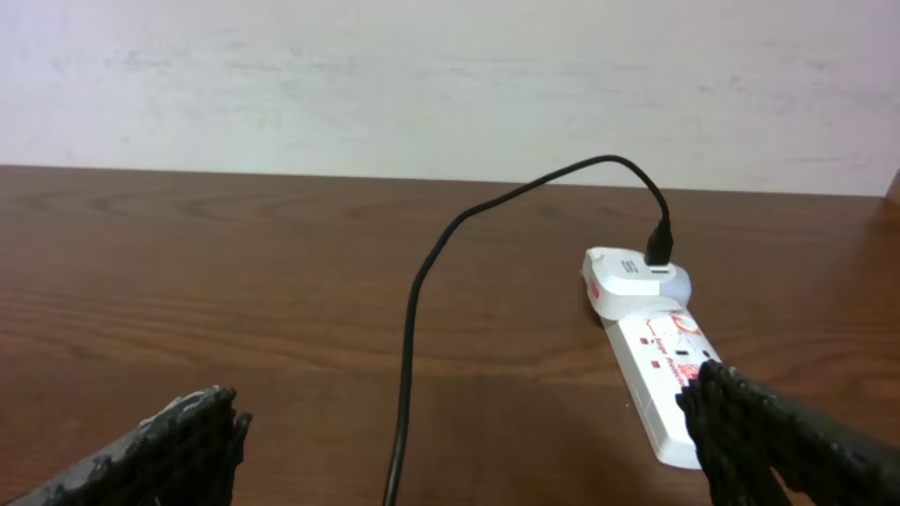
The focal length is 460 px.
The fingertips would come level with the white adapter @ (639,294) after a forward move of 21 centimeters.
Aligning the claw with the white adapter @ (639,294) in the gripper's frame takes 14 centimeters right and 9 centimeters down.
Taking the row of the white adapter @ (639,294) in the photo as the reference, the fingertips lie below it.
